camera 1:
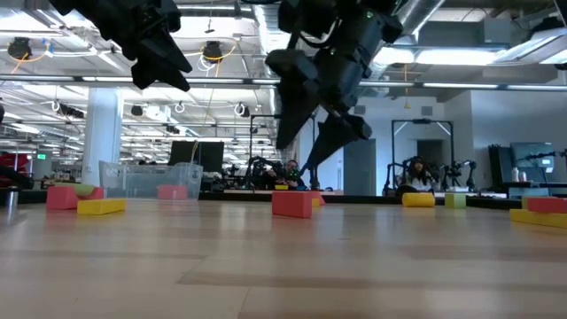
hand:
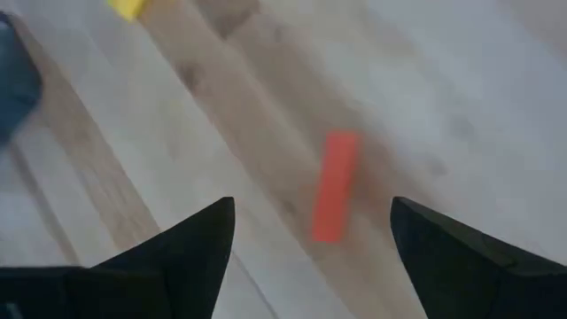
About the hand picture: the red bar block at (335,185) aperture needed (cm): 2
